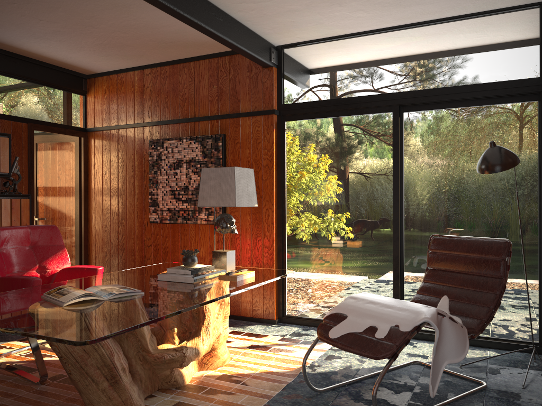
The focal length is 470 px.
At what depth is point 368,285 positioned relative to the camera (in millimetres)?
4006

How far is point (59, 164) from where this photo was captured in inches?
213

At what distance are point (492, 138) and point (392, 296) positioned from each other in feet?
4.89

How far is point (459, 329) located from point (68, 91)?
456cm

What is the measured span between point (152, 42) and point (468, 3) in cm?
264

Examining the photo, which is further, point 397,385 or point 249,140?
point 249,140

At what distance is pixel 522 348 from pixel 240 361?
2084 mm

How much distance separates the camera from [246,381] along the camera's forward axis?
2.93 meters

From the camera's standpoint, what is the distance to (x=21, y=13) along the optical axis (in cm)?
359

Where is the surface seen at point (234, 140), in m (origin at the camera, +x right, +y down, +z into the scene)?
(-0.35, -0.60, 4.50)

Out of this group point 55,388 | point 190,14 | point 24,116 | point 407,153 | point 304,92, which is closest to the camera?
point 55,388

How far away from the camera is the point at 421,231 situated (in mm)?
3856

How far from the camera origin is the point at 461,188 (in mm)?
3720

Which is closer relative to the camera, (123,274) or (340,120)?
(123,274)

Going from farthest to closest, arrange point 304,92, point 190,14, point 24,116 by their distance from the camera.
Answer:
point 24,116, point 304,92, point 190,14

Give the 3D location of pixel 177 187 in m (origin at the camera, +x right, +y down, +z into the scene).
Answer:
(-0.94, -0.15, 4.71)

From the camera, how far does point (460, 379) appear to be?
2961mm

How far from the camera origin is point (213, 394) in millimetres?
2732

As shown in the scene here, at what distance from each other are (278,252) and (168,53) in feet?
7.24

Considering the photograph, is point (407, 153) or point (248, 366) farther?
point (407, 153)

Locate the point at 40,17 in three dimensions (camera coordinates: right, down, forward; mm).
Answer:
(-1806, -1454, 3678)

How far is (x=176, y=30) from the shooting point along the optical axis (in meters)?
3.96

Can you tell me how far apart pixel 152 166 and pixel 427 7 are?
295 centimetres
